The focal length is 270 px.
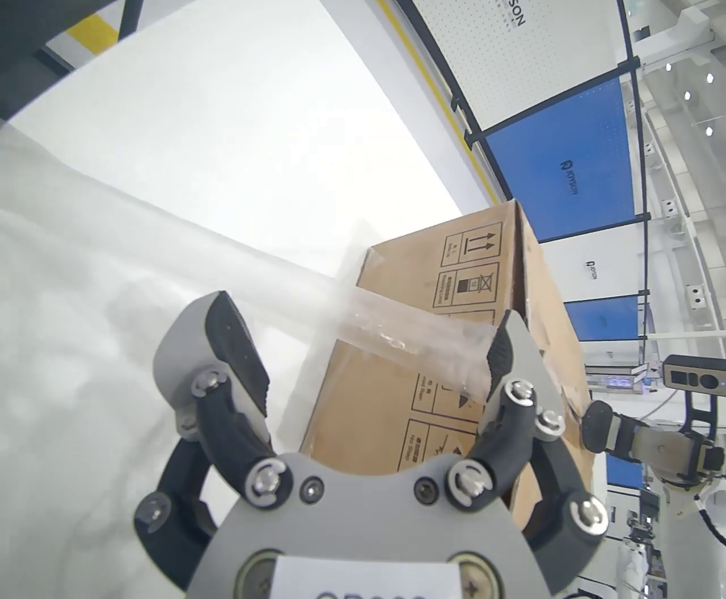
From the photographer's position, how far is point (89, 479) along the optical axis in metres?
0.14

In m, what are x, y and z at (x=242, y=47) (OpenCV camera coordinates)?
(-0.115, -0.226, 0.228)

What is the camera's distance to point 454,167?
6.589ft

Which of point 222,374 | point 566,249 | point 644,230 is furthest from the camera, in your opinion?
point 566,249

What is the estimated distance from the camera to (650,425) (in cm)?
27.8

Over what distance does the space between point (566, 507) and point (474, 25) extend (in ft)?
7.95

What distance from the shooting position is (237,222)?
0.705ft

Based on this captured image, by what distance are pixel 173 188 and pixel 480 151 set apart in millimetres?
2659

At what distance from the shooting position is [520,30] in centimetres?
153.1

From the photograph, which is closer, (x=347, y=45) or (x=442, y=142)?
(x=347, y=45)

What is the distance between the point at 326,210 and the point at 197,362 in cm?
23.5

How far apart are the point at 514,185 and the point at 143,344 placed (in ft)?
9.73

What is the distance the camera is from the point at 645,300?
3.22 meters

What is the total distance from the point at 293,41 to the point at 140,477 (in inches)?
15.84

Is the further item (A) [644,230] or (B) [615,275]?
(B) [615,275]

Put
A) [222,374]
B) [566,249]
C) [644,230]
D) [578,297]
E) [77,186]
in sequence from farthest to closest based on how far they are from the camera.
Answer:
[578,297] → [566,249] → [644,230] → [77,186] → [222,374]

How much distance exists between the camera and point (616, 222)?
248.5 cm

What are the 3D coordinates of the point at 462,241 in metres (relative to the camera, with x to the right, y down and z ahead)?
(0.076, -0.048, 0.222)

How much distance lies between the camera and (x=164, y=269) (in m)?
0.17

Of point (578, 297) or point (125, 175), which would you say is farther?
point (578, 297)

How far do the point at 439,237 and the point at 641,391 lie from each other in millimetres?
7266

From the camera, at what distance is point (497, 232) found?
0.669 feet

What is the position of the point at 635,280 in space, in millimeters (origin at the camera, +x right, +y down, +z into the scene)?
(3132, -228, 3016)
